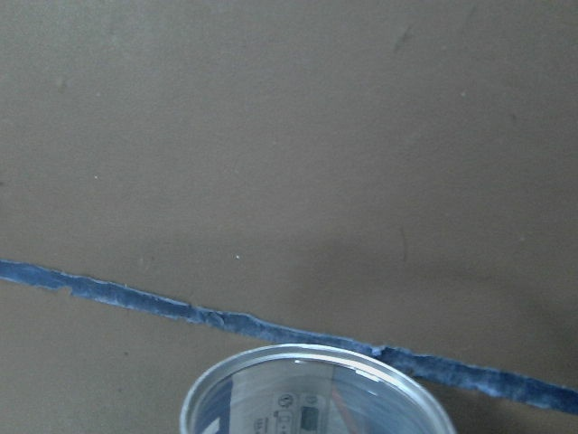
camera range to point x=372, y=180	13.9 centimetres
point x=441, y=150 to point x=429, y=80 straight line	2.2 centimetres
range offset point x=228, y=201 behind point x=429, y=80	2.2 centimetres
